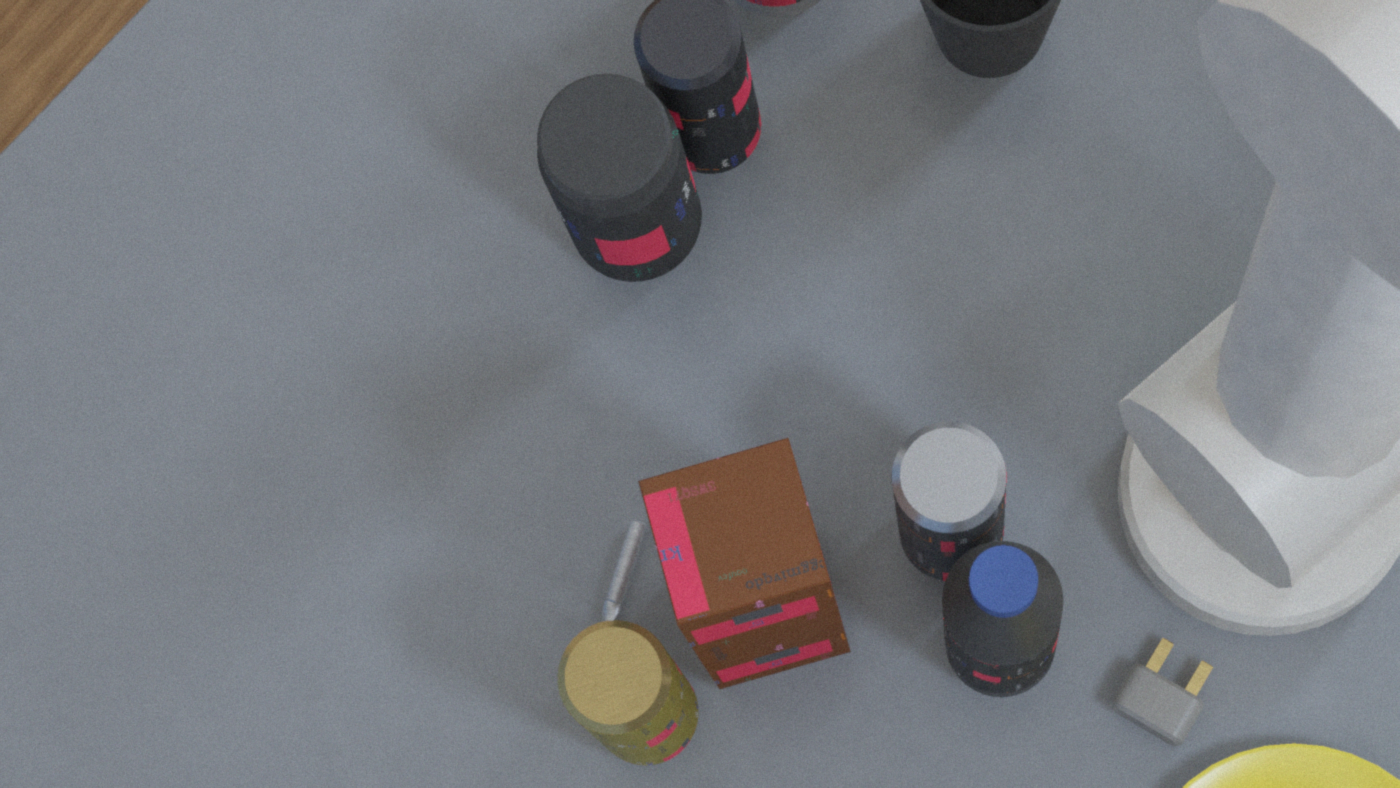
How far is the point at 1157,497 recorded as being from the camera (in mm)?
1335

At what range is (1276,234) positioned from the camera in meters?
0.923

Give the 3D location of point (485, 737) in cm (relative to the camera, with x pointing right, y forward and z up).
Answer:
(-10.9, 137.4, -17.5)

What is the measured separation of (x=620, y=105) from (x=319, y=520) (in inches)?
11.07

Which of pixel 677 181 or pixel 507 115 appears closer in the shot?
pixel 677 181

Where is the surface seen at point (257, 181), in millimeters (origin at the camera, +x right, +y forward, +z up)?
(-240, 1462, 115)

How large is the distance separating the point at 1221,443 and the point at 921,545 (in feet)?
0.675

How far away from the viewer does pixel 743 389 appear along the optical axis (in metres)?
1.406

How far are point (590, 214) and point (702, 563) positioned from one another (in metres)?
0.217

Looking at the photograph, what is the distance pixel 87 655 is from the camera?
1.406 m

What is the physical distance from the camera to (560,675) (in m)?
1.245

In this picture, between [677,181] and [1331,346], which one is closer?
[1331,346]

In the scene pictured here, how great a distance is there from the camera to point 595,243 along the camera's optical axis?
136.3 centimetres

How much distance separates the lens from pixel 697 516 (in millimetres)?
1186

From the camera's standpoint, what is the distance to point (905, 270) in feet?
4.636

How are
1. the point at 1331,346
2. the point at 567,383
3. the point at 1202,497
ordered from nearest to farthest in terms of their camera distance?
the point at 1331,346 < the point at 1202,497 < the point at 567,383

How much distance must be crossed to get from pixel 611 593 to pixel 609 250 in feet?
0.573
